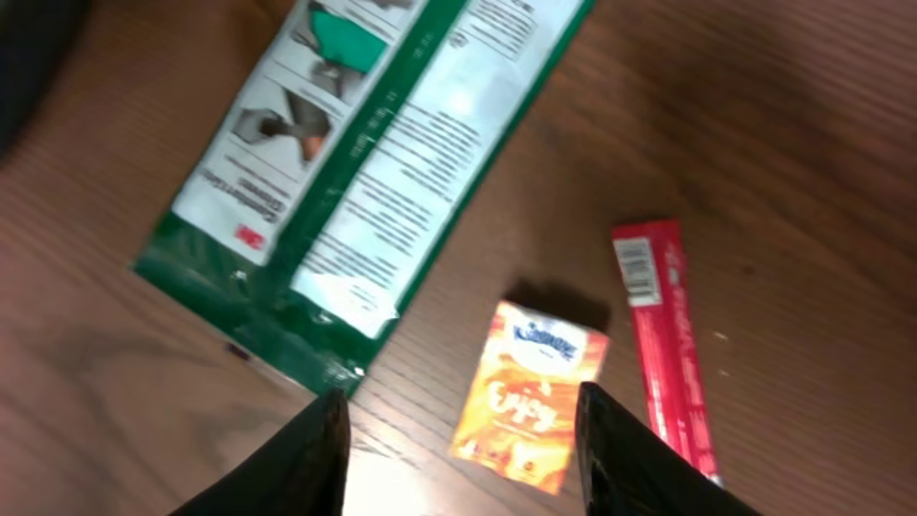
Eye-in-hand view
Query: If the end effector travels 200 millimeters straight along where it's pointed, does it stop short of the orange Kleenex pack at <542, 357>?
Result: no
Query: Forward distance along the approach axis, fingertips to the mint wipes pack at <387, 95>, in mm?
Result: 180
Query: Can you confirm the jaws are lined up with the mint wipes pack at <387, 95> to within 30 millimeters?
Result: no
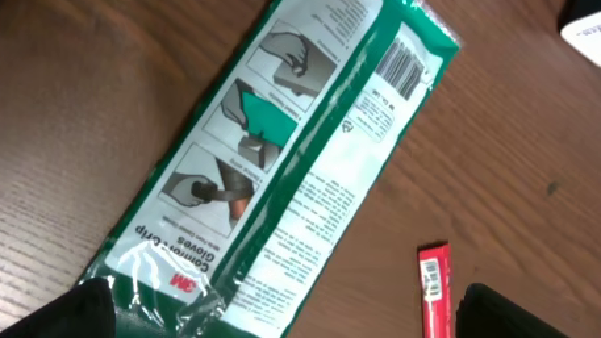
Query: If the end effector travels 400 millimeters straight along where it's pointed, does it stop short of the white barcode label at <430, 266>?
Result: no
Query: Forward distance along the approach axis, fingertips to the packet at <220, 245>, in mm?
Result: 144
